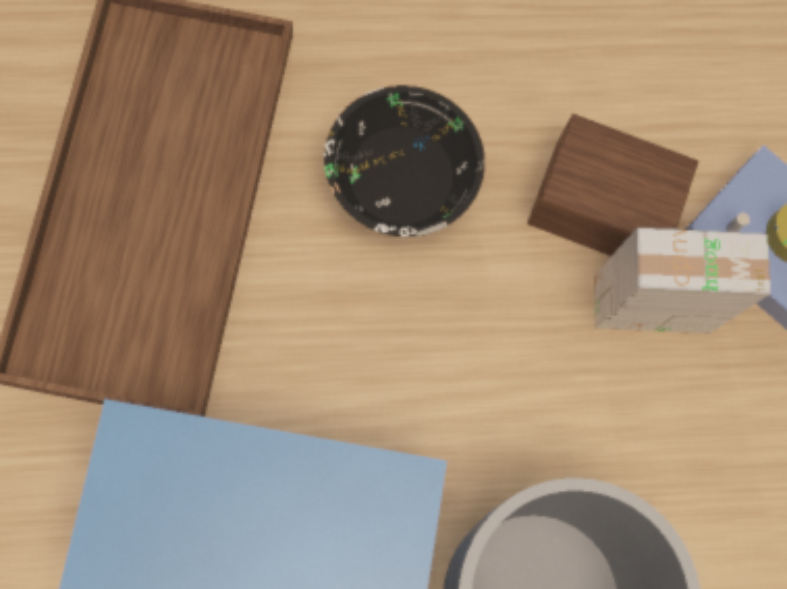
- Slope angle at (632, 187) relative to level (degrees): 0
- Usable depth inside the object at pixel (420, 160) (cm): 2.1
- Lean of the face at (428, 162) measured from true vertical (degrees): 90
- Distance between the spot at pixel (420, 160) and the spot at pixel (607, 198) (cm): 9.4
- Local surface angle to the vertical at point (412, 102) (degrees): 23
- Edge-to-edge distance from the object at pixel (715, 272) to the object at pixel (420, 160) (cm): 6.8
